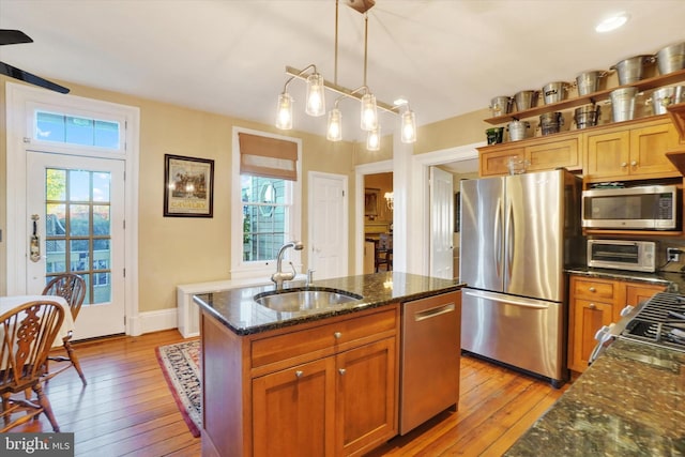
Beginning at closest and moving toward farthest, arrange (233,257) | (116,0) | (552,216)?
(116,0)
(552,216)
(233,257)

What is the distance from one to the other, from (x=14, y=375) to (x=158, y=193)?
2.41 meters

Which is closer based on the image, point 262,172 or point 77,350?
point 77,350

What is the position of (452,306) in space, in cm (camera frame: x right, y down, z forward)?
(73, 52, 217)

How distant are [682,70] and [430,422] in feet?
10.4

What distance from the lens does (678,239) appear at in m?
2.68

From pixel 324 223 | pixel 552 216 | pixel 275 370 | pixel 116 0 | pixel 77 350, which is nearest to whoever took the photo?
pixel 275 370

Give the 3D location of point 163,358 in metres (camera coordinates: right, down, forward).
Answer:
(-1.70, 1.23, 3.09)

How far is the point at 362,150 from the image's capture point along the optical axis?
216 inches

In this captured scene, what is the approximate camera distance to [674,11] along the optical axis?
209 cm

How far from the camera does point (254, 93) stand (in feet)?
11.5

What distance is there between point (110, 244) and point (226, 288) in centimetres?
131

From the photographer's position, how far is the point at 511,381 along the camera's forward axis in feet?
8.95

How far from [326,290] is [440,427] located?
1.15m

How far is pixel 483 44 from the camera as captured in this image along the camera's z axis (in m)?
2.49

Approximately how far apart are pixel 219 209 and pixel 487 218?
10.5 ft

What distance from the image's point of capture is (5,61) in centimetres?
283

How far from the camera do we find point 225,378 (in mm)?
1479

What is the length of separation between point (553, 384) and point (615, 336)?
189cm

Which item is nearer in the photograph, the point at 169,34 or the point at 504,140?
the point at 169,34

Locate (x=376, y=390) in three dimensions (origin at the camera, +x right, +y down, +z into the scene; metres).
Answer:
(0.18, 0.88, 1.78)

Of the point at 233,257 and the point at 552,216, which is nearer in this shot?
the point at 552,216

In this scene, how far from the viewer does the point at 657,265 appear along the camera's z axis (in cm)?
271
